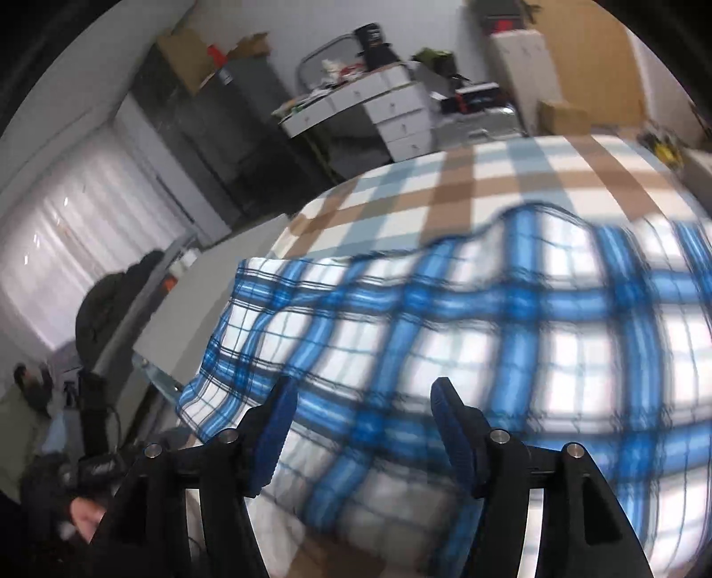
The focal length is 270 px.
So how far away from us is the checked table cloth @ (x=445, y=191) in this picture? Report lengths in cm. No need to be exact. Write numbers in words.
thirty-seven centimetres
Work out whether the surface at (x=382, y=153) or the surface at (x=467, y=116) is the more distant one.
the surface at (x=382, y=153)
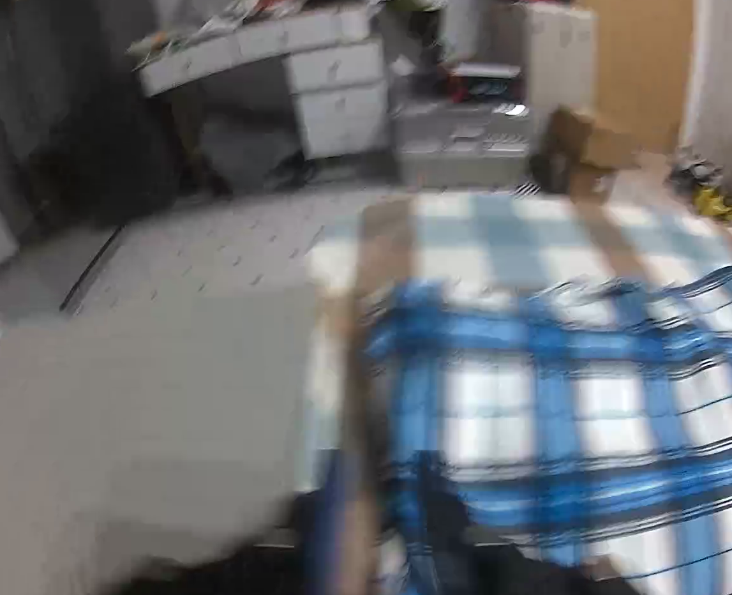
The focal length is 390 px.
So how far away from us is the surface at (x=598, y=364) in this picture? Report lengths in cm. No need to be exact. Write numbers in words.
twenty-two centimetres
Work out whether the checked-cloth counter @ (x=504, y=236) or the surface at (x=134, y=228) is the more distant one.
the surface at (x=134, y=228)
